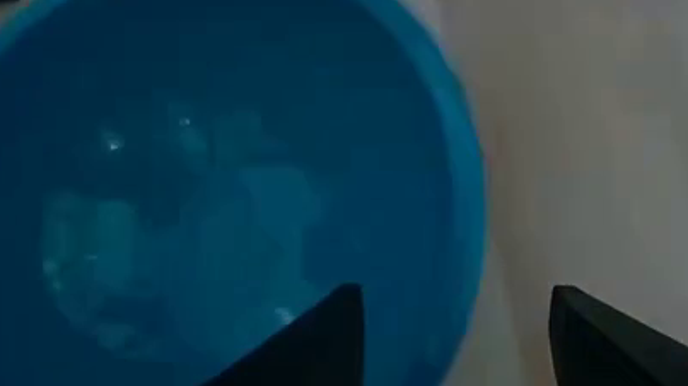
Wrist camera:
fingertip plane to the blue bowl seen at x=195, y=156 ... 0.082 metres
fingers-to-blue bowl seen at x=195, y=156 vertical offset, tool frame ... 0.007 metres up
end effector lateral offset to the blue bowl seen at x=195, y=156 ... 0.079 metres to the left
